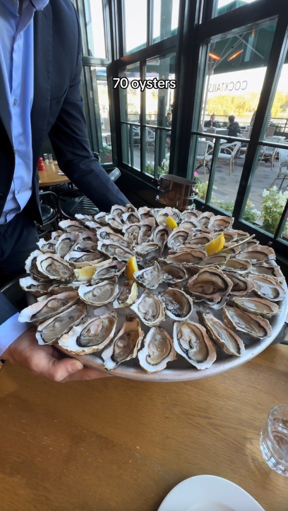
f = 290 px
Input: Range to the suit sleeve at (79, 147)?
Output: 74.1 cm
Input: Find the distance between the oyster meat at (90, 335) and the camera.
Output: 44.9 cm
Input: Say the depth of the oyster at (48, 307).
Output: 47.4 cm
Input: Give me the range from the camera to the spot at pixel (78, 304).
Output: 48.2 cm
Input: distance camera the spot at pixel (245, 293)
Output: 48.1 cm
